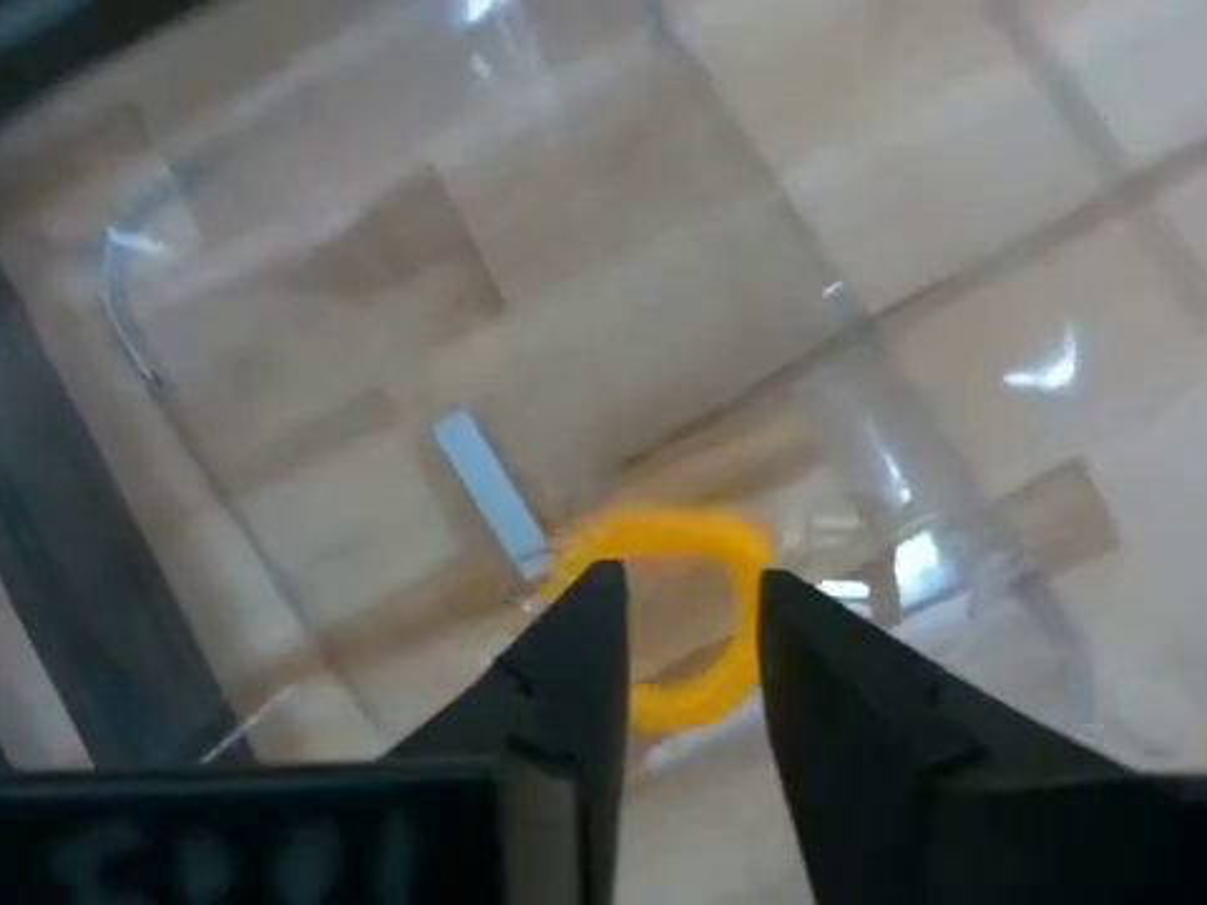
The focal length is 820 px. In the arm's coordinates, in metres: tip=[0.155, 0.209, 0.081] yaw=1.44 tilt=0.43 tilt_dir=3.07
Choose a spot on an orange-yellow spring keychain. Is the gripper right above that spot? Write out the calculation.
Orange-yellow spring keychain: pixel (685, 659)
Going straight down, the gripper lands at: (685, 572)
Offset right in the image ≈ 0.000 m
Offset up in the image ≈ -0.020 m
Image right, in the arm's axes = (cos(yaw), sin(yaw)) = (cos(1.44), sin(1.44)) = (0.130, 0.991)
Image up, in the arm's axes = (-sin(yaw), cos(yaw)) = (-0.991, 0.130)
Move = offset right × image right + offset up × image up = 0.000 × (0.130, 0.991) + (-0.020) × (-0.991, 0.130) = (0.020, -0.003) m
New position = tip + move = (0.155, 0.209) + (0.020, -0.003) = (0.175, 0.206) m
Length of the move = √(0.020² + (-0.003)²) = 0.02022 m
Lined up (within 0.02 m)? 0.02022 ≥ 0.02, so no
